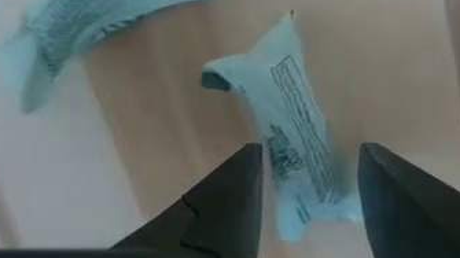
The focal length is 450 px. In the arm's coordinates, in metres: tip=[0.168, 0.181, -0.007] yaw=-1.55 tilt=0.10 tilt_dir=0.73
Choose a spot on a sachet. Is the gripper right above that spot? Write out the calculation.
Sachet: pixel (294, 114)
Going straight down, the gripper lands at: (311, 157)
Offset right in the picture ~ -0.004 m
Offset up in the picture ~ 0.011 m
Picture right, in the arm's axes = (cos(yaw), sin(yaw)) = (cos(-1.55), sin(-1.55)) = (0.021, -1.000)
Picture up, in the arm's axes = (-sin(yaw), cos(yaw)) = (1.000, 0.021)
Move = offset right * picture right + offset up * picture up = -0.004 * (0.021, -1.000) + 0.011 * (1.000, 0.021) = (0.011, 0.004) m
New position = tip + move = (0.168, 0.181) + (0.011, 0.004) = (0.179, 0.185) m
Length of the move = sqrt(0.011**2 + 0.004**2) = 0.012 m
Lined up (within 0.02 m)? 0.012 < 0.02, so yes
